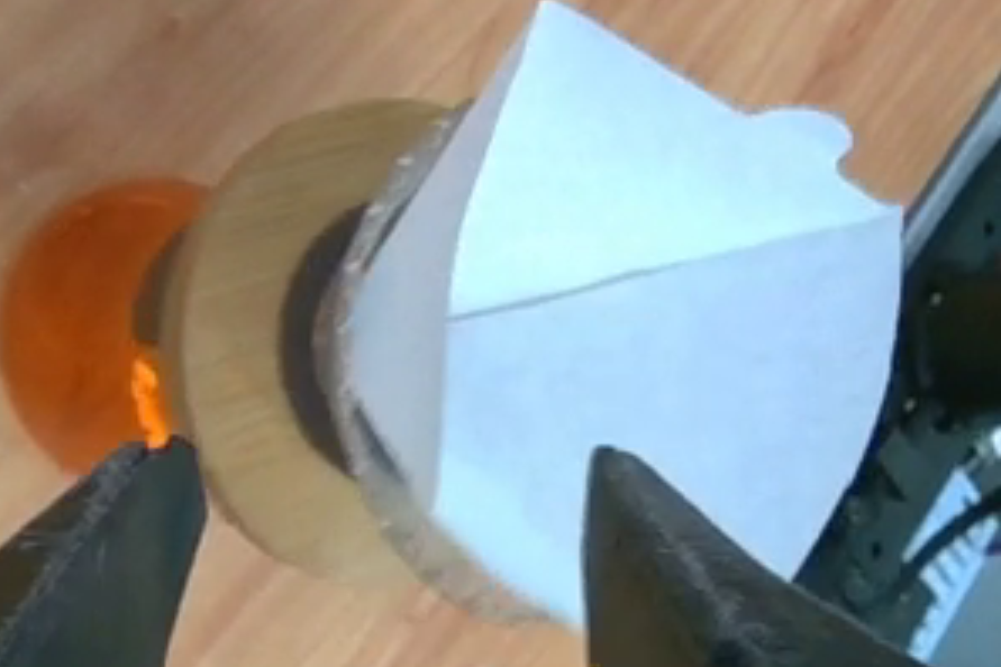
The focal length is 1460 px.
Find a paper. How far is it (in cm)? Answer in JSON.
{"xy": [625, 294], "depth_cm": 22.0}
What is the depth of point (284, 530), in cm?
28.4
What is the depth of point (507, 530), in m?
0.211
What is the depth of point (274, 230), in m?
0.282
